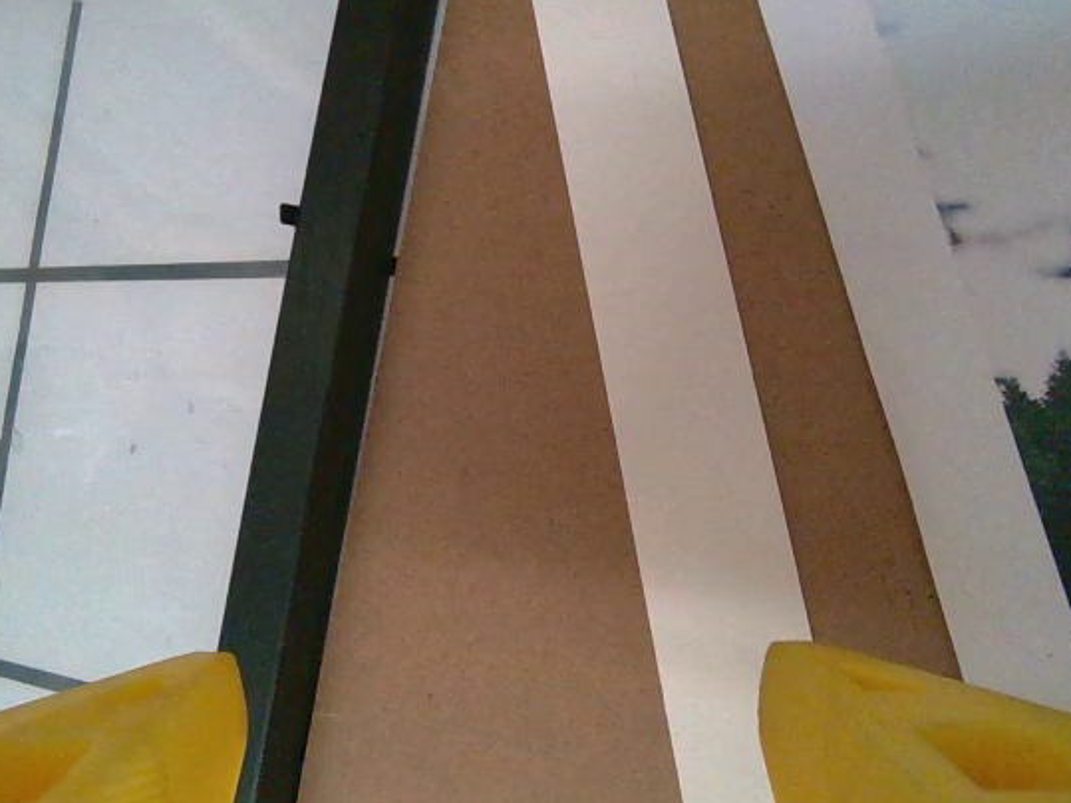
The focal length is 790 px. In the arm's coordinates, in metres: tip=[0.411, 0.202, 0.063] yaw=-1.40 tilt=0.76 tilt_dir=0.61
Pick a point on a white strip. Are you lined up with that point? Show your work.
White strip: at (680, 414)
Going straight down, the gripper lands at: (599, 649)
Offset right in the picture ≈ 0.017 m
Offset up in the picture ≈ 0.040 m
Picture right, in the arm's axes = (cos(yaw), sin(yaw)) = (cos(-1.40), sin(-1.40)) = (0.170, -0.985)
Picture up, in the arm's axes = (-sin(yaw), cos(yaw)) = (0.985, 0.170)
Move = offset right × picture right + offset up × picture up = 0.017 × (0.170, -0.985) + 0.040 × (0.985, 0.170) = (0.042, -0.010) m
Target = tip + move = (0.411, 0.202) + (0.042, -0.010) = (0.453, 0.192) m
Distance to move = √(0.042² + (-0.010)²) = 0.043 m
Lined up (within 0.02 m)? 0.043 ≥ 0.02, so no
